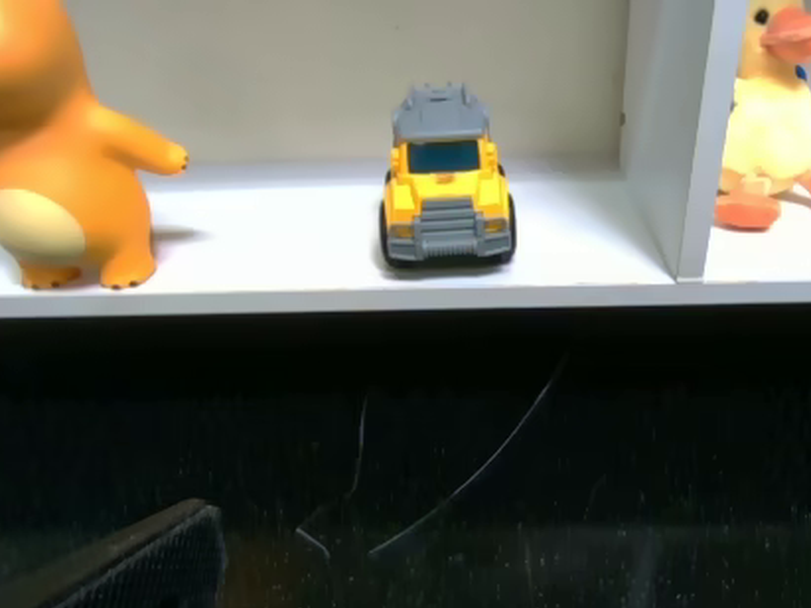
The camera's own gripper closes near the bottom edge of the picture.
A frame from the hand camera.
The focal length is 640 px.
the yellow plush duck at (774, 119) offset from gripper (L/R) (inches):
right by 5
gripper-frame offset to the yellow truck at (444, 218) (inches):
left by 1, up by 0 and forward by 8
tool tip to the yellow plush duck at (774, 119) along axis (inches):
12
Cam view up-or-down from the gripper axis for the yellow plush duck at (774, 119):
up
